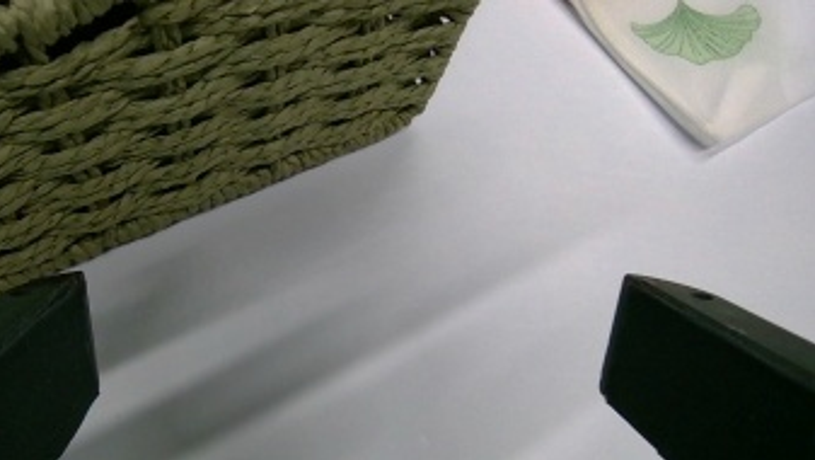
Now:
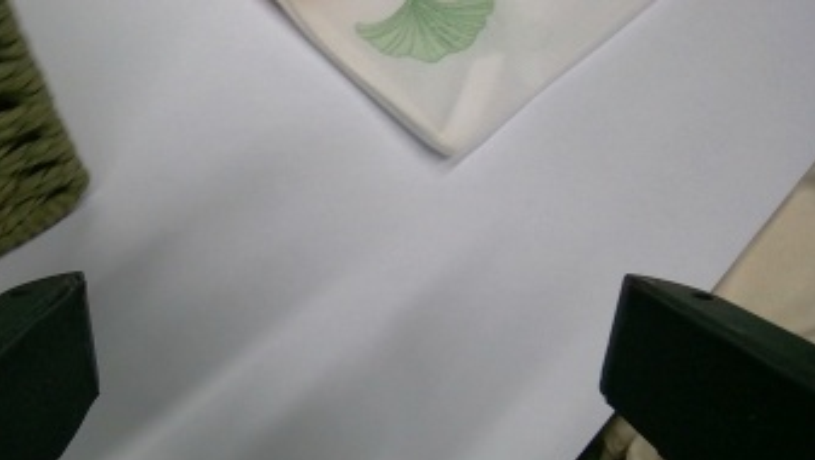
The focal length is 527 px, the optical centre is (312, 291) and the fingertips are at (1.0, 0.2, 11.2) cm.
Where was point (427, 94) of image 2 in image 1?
[694, 90]
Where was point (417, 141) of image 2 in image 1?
[679, 130]
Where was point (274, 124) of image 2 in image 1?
[558, 94]
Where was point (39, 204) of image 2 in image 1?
[392, 115]
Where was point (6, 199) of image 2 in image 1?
[382, 103]
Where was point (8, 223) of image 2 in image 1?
[371, 125]
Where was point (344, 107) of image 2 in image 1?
[618, 90]
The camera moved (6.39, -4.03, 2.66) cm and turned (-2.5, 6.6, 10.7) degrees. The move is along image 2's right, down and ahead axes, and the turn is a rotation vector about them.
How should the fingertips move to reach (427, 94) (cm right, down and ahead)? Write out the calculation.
In image 1: (694, 90)
Lens distortion: small
Without the rotation = (694, 90) rotated by (2.5, -6.6, -10.7) degrees = (572, 19)
Shift in x = 572 − 427 = 145 px
Pixels from centre = 572 − 312 = 260 px
Depth = (focal length × move right − pixels from centre × move ahead) ÷ shift = (527 × 6.39 − 260 × 2.66) ÷ 145 = (3367.53 − 691.6) ÷ 145 = 2675.93 ÷ 145 = 18.5 cm
Right of the camera = (x − centre x) × depth ÷ focal length = (427 − 312) × 18.5 ÷ 527 = 4.0 cm
Down from the camera = (y − centre y) × depth ÷ focal length = (94 − 291) × 18.5 ÷ 527 = -6.9 cm
From the fingertips = (right, down, depth) − fingertips = (4.0, -6.9, 18.5) − (1.0, 0.2, 11.2) = (3.0, -7.1, 7.3) cm
Between the fingers? no
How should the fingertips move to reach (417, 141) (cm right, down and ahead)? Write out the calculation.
In image 1: (679, 130)
Lens distortion: small
Without the rotation = (679, 130) rotated by (2.5, -6.6, -10.7) degrees = (565, 59)
Shift in x = 565 − 417 = 148 px
Pixels from centre = 565 − 312 = 253 px
Depth = (focal length × move right − pixels from centre × move ahead) ÷ shift = (527 × 6.39 − 253 × 2.66) ÷ 148 = (3367.53 − 672.98) ÷ 148 = 2694.55 ÷ 148 = 18.2 cm
Right of the camera = (x − centre x) × depth ÷ focal length = (417 − 312) × 18.2 ÷ 527 = 3.6 cm
Down from the camera = (y − centre y) × depth ÷ focal length = (141 − 291) × 18.2 ÷ 527 = -5.2 cm
From the fingertips = (right, down, depth) − fingertips = (3.6, -5.2, 18.2) − (1.0, 0.2, 11.2) = (2.6, -5.4, 7.0) cm
Between the fingers? no
